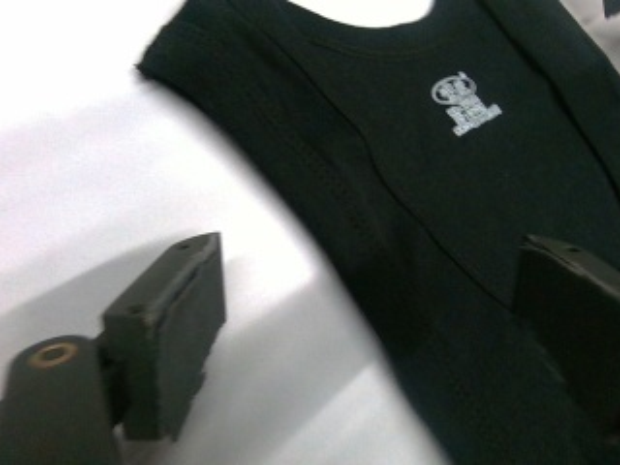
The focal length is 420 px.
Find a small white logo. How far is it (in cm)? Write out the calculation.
Position in the image: (465, 101)
Opposite edges: (448, 76), (480, 125)
Apparent span = √((480 − 448)² + (125 − 76)²) = 59 px
Actual span ≈ 2.3 cm
Depth = focal length × actual span ÷ apparent span = 420 × 2.3 ÷ 59 = 16.4 cm
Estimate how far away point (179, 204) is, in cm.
11.3
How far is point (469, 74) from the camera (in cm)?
17.3
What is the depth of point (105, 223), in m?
0.104
